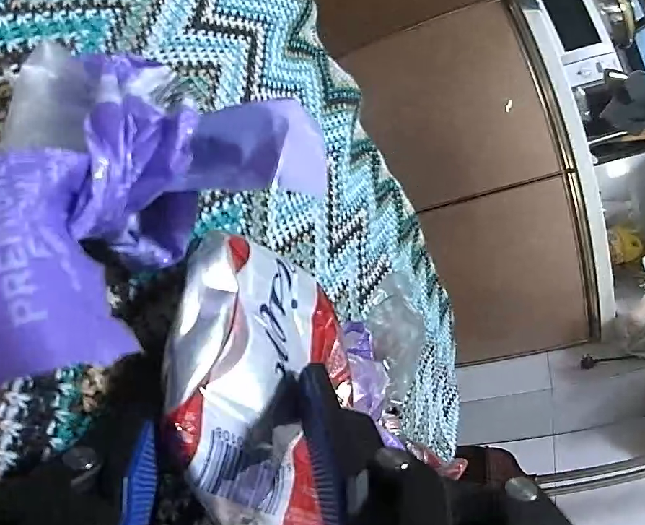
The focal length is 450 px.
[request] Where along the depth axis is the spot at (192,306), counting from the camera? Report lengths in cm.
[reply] 10.3 centimeters
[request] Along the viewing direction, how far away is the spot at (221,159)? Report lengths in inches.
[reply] 3.4 inches
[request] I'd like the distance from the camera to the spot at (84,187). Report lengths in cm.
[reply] 6.4 centimeters
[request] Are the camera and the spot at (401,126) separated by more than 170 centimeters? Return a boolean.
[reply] false
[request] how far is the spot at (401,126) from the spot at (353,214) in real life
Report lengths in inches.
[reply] 35.0 inches
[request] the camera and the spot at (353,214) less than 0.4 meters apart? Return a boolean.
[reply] true
